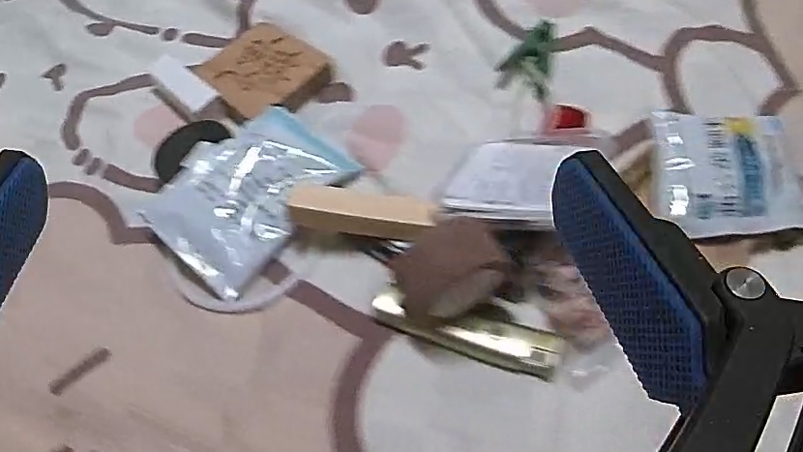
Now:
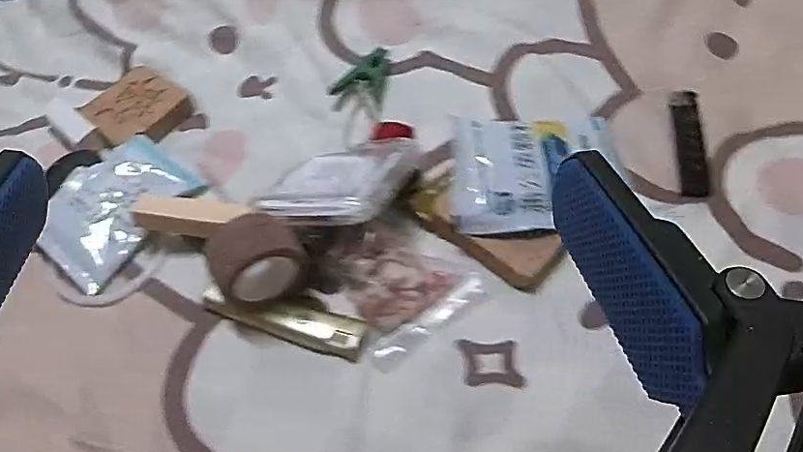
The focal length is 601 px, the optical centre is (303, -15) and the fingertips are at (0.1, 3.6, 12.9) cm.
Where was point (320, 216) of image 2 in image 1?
[520, 219]
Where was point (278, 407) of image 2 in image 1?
[469, 436]
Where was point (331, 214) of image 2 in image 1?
[531, 217]
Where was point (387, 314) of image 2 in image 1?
[588, 327]
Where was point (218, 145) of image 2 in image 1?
[371, 123]
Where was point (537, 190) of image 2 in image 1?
[732, 192]
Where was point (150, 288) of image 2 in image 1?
[302, 294]
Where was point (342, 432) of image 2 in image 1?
out of view
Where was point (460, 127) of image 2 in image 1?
[657, 121]
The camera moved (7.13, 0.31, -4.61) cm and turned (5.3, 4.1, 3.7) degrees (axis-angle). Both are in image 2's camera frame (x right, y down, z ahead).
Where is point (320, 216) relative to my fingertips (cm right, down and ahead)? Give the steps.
Same point in image 1: (520, 219)
Lens distortion: too large to triangulate
Depth: about 25.3 cm
Right of the camera: about 0.8 cm
Down from the camera: about 10.3 cm
Offset = (right, down, depth) - fingertips = (0.8, 10.3, 25.3) - (0.1, 3.6, 12.9) = (0.7, 6.7, 12.4) cm
Between the fingers? no
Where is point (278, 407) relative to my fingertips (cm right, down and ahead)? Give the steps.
Same point in image 1: (469, 436)
Lens distortion: too large to triangulate
Depth: about 20.5 cm
Right of the camera: about -1.0 cm
Down from the camera: about 17.6 cm
Offset = (right, down, depth) - fingertips = (-1.0, 17.6, 20.5) - (0.1, 3.6, 12.9) = (-1.1, 14.0, 7.6) cm
Between the fingers? no
